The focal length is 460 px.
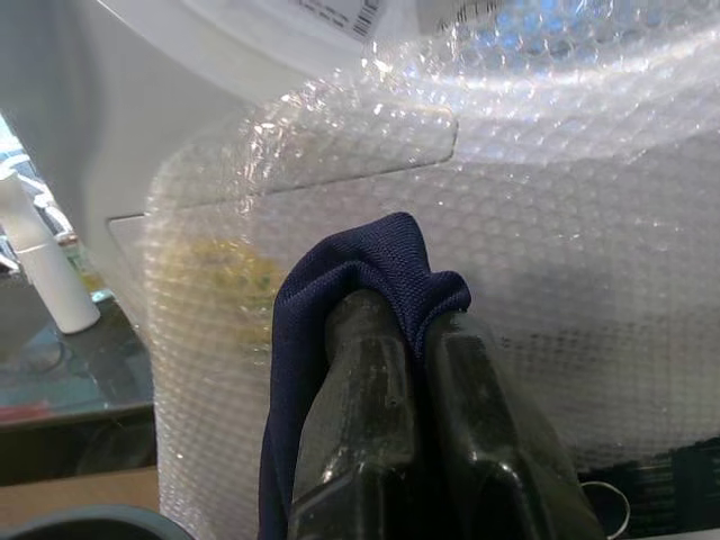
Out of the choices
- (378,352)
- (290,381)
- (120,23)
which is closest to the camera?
(378,352)

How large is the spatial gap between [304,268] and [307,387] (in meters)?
0.03

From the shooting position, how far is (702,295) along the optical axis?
0.21 m

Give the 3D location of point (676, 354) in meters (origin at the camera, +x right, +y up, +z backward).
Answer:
(0.163, -0.044, -0.236)

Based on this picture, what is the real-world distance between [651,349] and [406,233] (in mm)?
202

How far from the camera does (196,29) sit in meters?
0.18

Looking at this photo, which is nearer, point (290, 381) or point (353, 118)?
point (290, 381)

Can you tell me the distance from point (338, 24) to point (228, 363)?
0.17 m

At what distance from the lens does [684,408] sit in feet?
0.84

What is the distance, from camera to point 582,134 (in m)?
0.19

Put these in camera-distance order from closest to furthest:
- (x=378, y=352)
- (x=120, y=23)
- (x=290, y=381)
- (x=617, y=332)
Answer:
(x=378, y=352) → (x=290, y=381) → (x=120, y=23) → (x=617, y=332)

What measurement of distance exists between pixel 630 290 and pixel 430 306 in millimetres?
174

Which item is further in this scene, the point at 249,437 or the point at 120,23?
the point at 249,437

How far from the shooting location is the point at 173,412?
9.92 inches

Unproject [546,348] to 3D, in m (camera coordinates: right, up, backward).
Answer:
(0.096, -0.041, -0.238)

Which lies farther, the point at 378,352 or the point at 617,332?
the point at 617,332

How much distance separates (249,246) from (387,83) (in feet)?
0.32

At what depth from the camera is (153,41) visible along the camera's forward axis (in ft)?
0.61

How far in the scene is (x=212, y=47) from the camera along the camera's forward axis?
0.18 meters

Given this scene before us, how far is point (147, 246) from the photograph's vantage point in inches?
8.79

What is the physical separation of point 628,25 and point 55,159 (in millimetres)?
263

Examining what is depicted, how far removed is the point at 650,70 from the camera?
0.18m

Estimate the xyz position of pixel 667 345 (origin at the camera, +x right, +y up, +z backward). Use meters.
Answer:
(0.157, -0.039, -0.233)
